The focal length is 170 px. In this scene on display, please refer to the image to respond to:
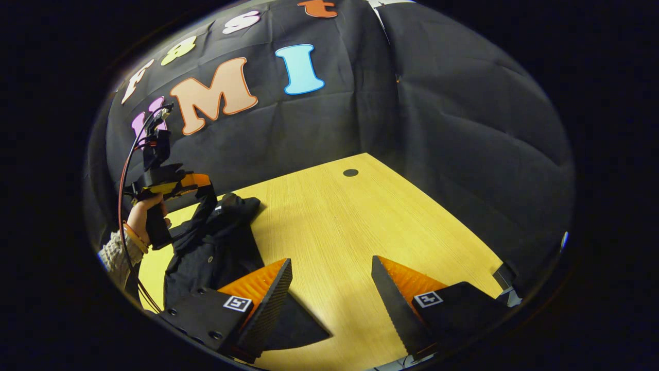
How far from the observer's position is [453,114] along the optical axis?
44.6 centimetres

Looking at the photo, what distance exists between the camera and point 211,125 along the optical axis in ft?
1.601

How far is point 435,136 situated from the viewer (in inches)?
23.17

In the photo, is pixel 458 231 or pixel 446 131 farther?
pixel 446 131

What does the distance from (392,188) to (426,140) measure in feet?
1.471

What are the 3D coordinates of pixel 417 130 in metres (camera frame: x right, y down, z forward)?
(0.432, -0.384, 0.657)

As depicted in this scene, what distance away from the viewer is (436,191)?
0.743m

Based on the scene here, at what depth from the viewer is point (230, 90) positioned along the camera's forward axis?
0.428m

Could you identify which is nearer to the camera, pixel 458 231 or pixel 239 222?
pixel 458 231

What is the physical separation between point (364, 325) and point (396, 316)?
0.163 metres

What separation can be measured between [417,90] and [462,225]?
2.177ft

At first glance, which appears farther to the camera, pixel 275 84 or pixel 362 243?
pixel 275 84

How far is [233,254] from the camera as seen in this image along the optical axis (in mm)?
323

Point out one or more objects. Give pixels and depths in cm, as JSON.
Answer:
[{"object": "tabletop", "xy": [361, 232], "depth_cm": 34.0}, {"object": "black garment", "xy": [216, 247], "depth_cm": 33.4}]

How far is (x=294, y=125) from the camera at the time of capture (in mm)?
590

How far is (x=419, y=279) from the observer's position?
0.306ft

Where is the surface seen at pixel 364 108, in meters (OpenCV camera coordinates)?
(0.163, -0.452, 0.616)

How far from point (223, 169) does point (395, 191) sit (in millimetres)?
648
